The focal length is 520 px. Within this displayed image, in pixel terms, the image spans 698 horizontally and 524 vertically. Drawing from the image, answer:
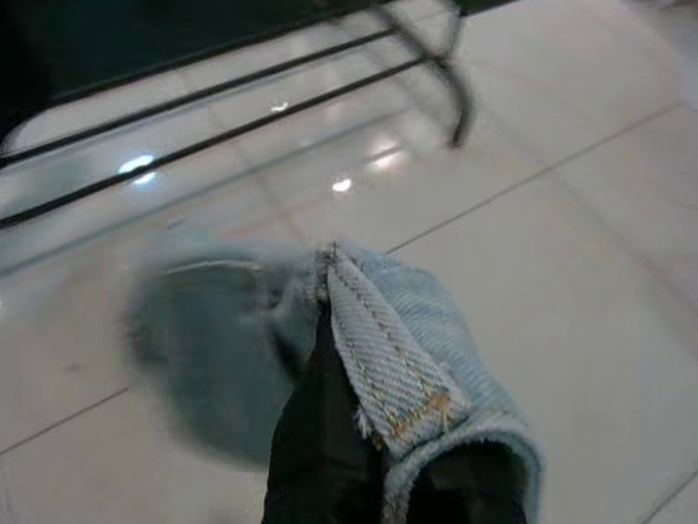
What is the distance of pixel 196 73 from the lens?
3.499 ft

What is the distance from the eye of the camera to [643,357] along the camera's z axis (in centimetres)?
87.4

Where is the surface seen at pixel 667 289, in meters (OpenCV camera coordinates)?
(0.576, 0.050, 0.947)

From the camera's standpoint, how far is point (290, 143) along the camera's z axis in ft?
3.284

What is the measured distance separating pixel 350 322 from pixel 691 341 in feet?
3.352

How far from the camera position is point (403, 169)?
39.58 inches

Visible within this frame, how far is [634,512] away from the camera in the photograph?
750mm

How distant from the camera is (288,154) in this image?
3.232 ft

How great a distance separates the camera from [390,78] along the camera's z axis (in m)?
1.143

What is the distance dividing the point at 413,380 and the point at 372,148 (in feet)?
3.245

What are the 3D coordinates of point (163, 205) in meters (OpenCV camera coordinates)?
(-0.325, -0.100, 0.888)

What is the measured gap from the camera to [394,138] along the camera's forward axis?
41.13 inches

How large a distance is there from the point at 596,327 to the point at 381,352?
36.36 inches

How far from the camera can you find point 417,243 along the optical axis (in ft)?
3.027

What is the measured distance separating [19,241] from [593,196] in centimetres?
105.7

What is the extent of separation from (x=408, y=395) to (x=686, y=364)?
1.001 meters

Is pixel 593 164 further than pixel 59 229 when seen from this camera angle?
Yes

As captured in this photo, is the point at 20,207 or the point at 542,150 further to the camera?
the point at 542,150

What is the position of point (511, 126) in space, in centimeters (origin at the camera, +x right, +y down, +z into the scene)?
(35.0, -29.1, 110.9)

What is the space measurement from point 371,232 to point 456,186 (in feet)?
0.686
